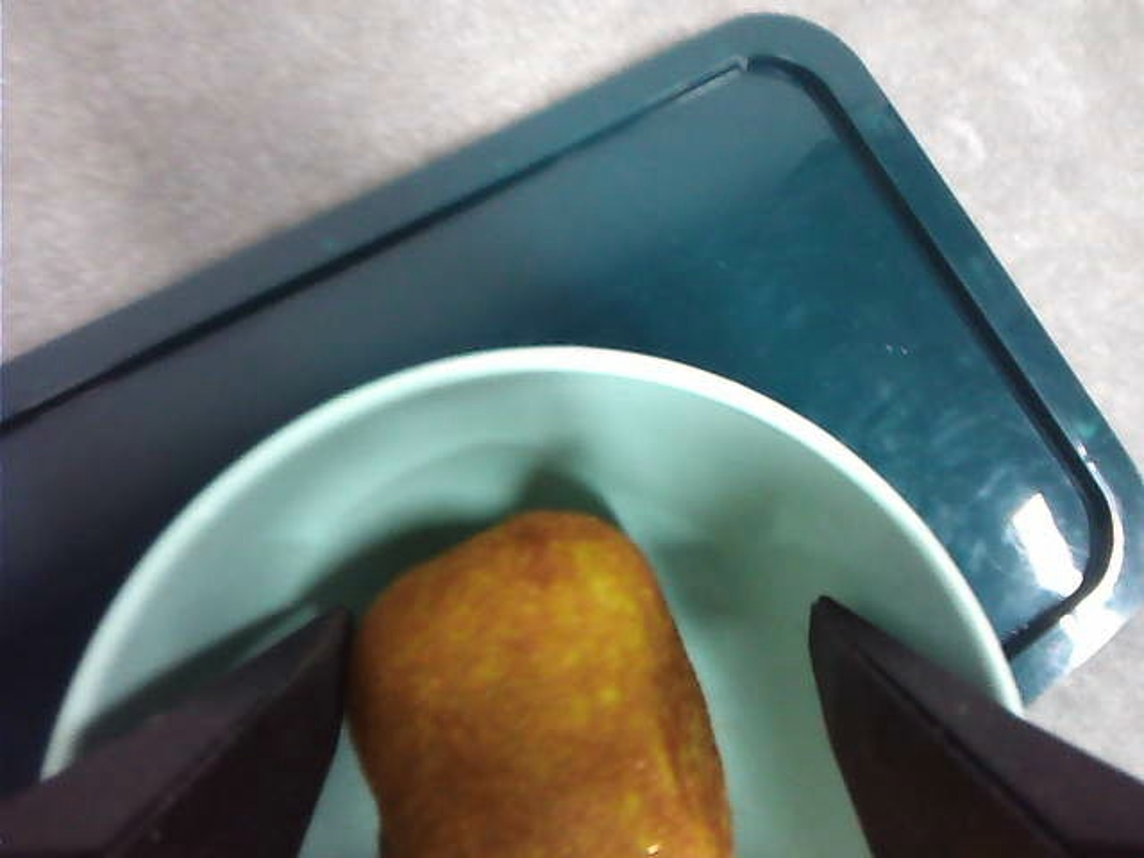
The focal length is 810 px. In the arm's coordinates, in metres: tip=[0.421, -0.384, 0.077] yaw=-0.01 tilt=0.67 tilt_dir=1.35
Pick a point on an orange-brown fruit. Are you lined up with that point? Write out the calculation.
Orange-brown fruit: pixel (537, 689)
Going straight down, the gripper lands at: (592, 625)
Gap right in the image ≈ -0.010 m
Gap up in the image ≈ -0.009 m
Image right, in the arm's axes = (cos(yaw), sin(yaw)) = (cos(-0.01), sin(-0.01)) = (1.000, -0.010)
Image up, in the arm's axes = (-sin(yaw), cos(yaw)) = (0.010, 1.000)
Move = gap right * image right + gap up * image up = -0.010 * (1.000, -0.010) + (-0.009) * (0.010, 1.000) = (-0.010, -0.009) m
New position = tip + move = (0.421, -0.384) + (-0.010, -0.009) = (0.411, -0.393) m
Distance to move = sqrt((-0.010)^2 + (-0.009)^2) = 0.013 m
Lined up (within 0.02 m)? 0.013 < 0.02, so yes
